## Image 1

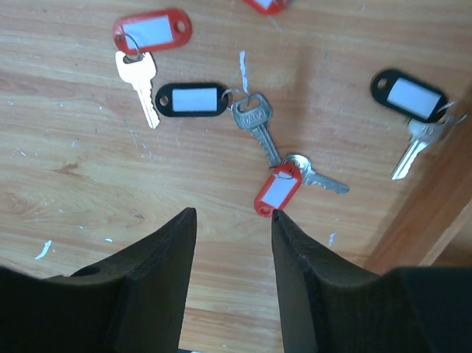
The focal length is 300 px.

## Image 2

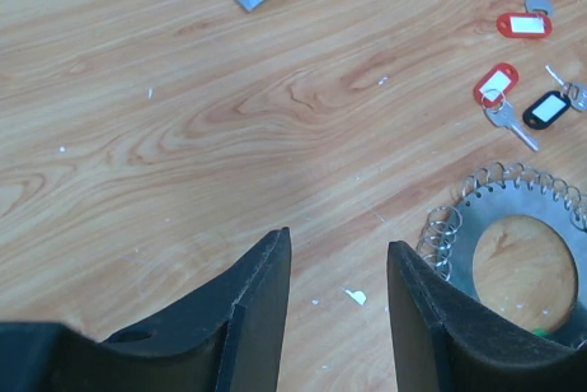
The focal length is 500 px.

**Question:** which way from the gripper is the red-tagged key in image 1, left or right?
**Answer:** Left.

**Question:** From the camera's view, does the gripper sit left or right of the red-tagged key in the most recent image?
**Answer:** Left.

